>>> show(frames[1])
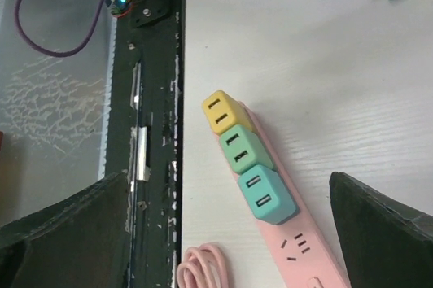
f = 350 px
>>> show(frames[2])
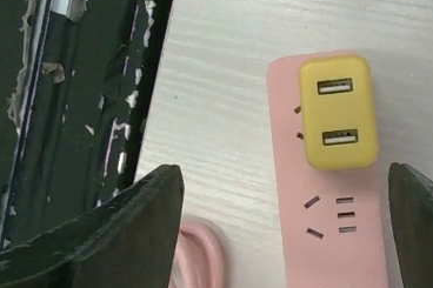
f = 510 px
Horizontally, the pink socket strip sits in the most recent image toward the right.
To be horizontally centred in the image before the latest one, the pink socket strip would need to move left.
